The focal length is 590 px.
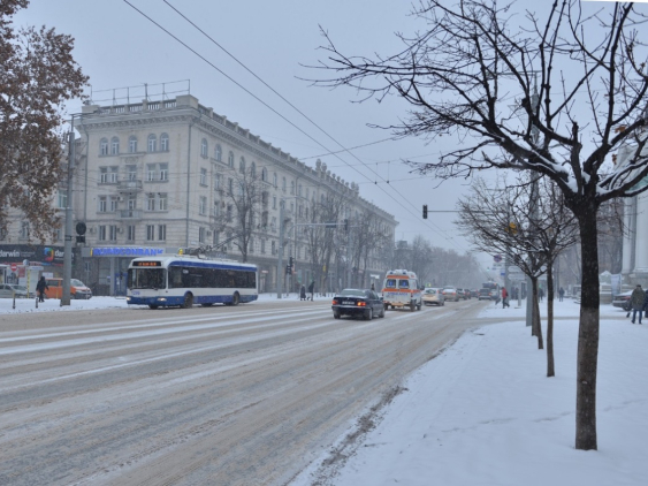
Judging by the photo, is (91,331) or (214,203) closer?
(91,331)

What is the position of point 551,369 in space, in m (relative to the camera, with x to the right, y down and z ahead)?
(3.90, 2.16, 9.96)

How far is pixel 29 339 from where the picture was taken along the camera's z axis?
582 inches

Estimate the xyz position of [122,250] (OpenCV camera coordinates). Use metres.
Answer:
(-18.44, 0.69, 53.95)

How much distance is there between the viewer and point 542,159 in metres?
5.57

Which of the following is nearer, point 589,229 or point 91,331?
point 589,229

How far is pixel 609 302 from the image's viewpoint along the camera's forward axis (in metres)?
44.8

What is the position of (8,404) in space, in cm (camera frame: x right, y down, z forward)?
(-395, 203, 741)

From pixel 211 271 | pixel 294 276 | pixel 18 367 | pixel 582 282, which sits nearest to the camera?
pixel 582 282

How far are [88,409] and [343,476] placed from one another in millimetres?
3802

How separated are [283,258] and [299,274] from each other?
4.83 m

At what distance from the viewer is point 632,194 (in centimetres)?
534

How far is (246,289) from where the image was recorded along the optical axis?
39103mm

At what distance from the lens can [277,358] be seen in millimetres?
12442

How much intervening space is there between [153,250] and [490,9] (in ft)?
165

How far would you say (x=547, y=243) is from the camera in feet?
37.7

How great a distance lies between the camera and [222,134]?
57.3 m

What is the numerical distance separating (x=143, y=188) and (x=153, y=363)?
4662 centimetres

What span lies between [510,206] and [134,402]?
8877 millimetres

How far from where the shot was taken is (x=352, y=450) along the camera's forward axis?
19.6ft

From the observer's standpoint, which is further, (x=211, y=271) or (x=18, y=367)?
(x=211, y=271)

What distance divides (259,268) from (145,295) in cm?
3479

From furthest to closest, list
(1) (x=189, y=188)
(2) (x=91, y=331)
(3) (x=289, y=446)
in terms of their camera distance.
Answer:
(1) (x=189, y=188) > (2) (x=91, y=331) > (3) (x=289, y=446)
